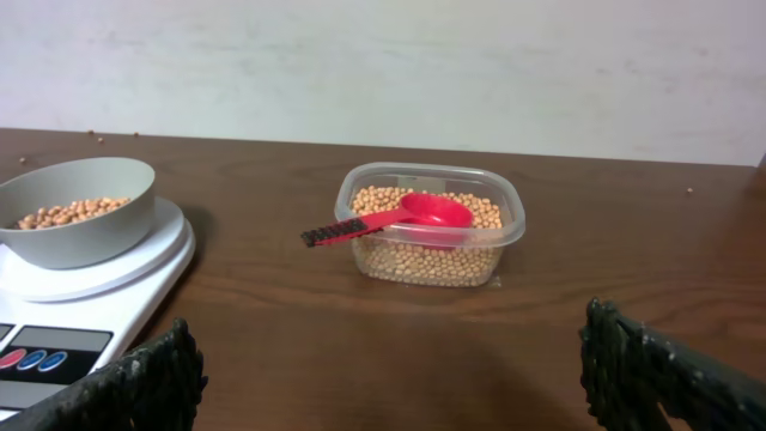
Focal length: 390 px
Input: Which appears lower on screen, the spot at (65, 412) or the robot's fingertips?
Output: The spot at (65, 412)
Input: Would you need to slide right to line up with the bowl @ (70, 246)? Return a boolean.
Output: False
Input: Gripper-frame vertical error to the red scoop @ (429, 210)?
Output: 6.7 centimetres down
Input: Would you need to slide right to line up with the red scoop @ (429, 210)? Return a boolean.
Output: True
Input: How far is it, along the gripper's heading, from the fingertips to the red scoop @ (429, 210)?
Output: Approx. 23.8 centimetres
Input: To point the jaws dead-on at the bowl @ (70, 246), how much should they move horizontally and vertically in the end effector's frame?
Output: 22.3 centimetres left / 6.5 centimetres down
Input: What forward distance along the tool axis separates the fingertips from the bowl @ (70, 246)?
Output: Approx. 16.8 centimetres
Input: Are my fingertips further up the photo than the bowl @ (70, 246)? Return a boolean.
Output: False
